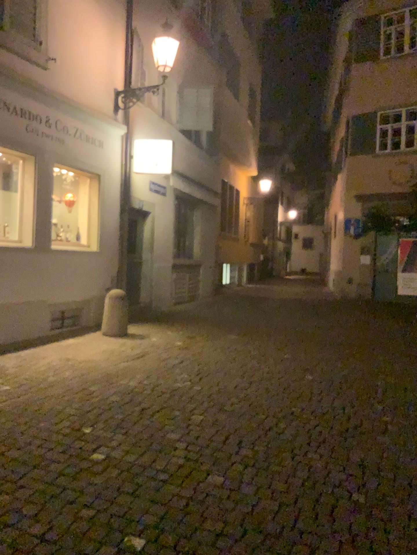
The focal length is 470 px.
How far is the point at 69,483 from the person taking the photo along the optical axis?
2801 millimetres

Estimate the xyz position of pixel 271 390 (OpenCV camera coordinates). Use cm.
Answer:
(66, 123, 482)

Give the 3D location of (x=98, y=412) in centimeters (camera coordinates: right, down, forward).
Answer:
(-92, 118, 390)

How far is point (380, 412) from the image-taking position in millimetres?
4406

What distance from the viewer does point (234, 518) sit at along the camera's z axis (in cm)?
257

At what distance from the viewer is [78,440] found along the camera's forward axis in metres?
3.37

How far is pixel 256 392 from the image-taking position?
472 cm

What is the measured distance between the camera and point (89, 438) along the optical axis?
3414 mm

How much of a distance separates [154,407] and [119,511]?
1.55m

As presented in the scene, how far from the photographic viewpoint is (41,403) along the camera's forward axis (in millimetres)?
4000

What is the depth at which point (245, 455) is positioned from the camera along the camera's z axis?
332cm

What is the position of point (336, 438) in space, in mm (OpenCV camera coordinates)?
(1032, 1335, 3736)

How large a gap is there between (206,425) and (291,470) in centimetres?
89

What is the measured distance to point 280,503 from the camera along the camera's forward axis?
9.02 ft

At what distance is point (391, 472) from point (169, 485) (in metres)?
1.58
